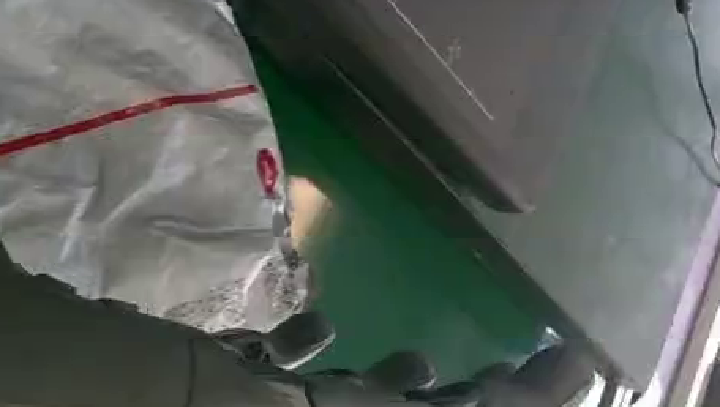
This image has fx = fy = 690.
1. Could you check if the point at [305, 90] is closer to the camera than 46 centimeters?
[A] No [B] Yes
B
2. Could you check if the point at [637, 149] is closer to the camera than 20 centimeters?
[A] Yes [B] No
B
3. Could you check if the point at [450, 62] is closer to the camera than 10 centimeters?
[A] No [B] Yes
A
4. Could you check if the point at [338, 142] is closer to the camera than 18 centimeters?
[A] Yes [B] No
B
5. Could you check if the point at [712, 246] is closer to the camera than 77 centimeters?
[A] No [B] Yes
A
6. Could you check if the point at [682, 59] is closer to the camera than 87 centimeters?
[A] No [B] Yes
B
